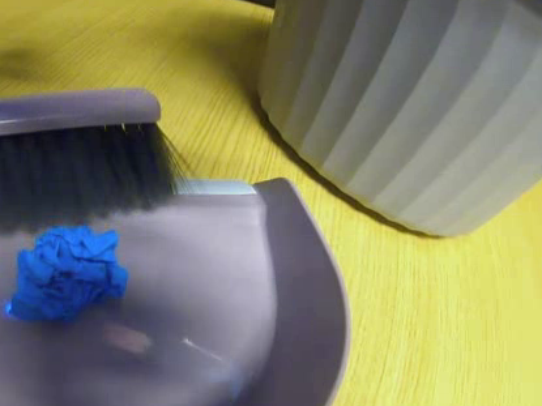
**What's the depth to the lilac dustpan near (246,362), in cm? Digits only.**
14.8

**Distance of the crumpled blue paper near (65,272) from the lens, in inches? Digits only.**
5.3

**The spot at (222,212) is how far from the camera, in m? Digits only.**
0.184

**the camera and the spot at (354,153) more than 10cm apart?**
Yep

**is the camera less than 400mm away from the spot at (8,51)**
Yep

